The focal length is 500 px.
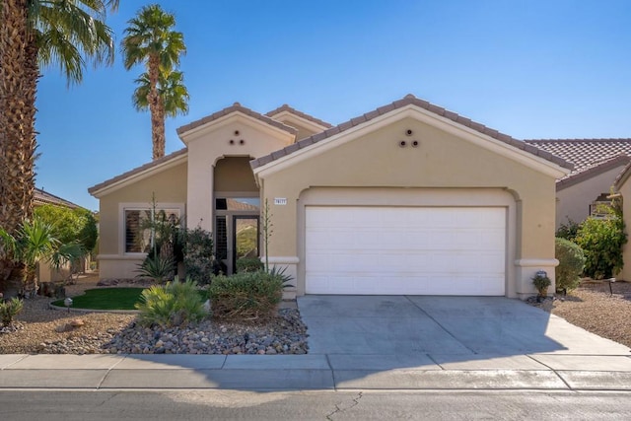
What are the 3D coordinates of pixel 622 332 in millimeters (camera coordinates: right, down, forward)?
(5551, 2210, 9086)

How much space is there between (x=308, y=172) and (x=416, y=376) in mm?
6435

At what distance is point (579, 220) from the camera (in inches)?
752

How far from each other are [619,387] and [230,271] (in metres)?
12.4

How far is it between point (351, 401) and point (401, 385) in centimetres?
89

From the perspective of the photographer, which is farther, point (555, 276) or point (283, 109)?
point (283, 109)

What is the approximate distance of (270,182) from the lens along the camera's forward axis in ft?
39.6

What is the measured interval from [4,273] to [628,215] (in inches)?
679

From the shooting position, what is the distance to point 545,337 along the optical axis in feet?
28.9

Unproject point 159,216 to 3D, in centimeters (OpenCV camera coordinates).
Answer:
(-519, 20, 1670)

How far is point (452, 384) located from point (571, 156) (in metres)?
18.7

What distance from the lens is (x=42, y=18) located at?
1219 centimetres

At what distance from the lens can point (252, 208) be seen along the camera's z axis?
16.9 meters

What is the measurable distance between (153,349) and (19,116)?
697 cm

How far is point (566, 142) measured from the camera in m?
23.7

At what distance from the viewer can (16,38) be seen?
11.3 meters

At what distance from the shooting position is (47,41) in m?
12.7

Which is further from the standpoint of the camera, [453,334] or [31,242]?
[31,242]

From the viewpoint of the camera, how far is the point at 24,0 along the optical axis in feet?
37.2

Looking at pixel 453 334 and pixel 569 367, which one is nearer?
pixel 569 367

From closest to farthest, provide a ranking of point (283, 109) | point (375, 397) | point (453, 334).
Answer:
point (375, 397)
point (453, 334)
point (283, 109)

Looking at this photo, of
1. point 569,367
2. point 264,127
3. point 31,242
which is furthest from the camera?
point 264,127

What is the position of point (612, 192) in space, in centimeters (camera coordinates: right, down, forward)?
(971, -58, 1642)
